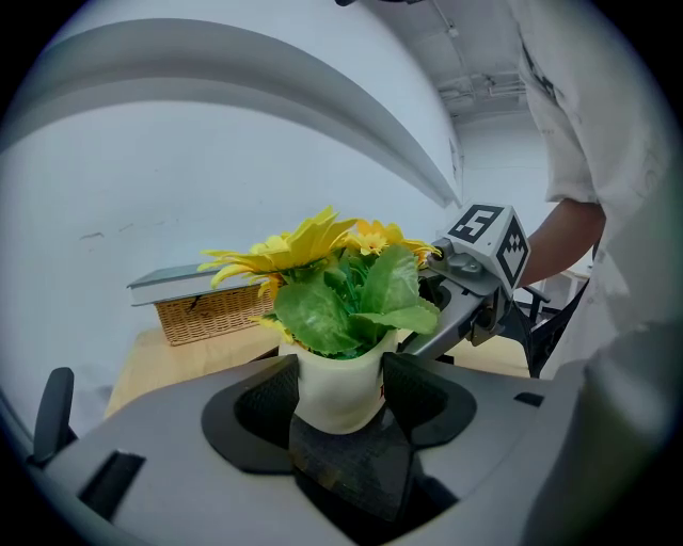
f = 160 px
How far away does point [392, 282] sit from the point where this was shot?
9.9 cm
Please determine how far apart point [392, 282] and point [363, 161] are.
80.8 cm
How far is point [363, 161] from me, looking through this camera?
68.0 cm
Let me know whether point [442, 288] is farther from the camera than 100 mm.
yes
